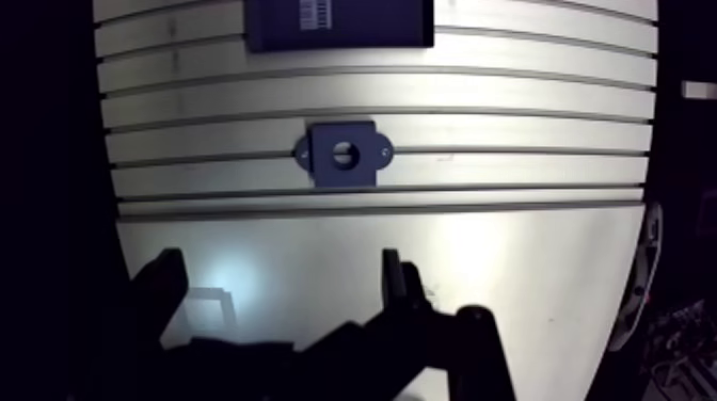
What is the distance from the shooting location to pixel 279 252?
53.6 cm

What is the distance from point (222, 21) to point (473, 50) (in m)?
0.308

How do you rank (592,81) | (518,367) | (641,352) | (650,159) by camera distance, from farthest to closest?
(641,352) > (518,367) > (650,159) > (592,81)

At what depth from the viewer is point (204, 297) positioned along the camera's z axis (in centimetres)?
55.9

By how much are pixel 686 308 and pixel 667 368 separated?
34.9 cm

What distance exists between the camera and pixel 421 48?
43.7 cm

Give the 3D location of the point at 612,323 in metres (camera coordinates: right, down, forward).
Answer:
(0.454, 0.197, 0.594)

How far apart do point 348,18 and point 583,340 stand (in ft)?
2.053

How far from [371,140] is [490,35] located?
200mm

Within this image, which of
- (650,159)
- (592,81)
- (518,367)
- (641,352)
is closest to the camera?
(592,81)

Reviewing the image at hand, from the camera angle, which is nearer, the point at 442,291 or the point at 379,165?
the point at 379,165

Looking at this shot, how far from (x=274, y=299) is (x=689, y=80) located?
196.5 cm

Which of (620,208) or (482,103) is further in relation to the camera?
(620,208)

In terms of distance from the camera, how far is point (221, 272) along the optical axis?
21.44 inches

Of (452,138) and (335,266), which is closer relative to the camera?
(452,138)

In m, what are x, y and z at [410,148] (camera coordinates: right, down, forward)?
(0.070, -0.079, 0.506)

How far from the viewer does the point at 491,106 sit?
482 millimetres

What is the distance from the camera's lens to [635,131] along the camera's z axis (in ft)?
1.607

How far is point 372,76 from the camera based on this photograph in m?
0.469

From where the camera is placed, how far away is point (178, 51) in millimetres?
451

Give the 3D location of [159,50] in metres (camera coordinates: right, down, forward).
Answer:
(-0.250, -0.207, 0.453)

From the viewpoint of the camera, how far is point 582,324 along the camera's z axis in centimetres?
59.1

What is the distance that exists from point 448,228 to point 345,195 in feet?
0.465
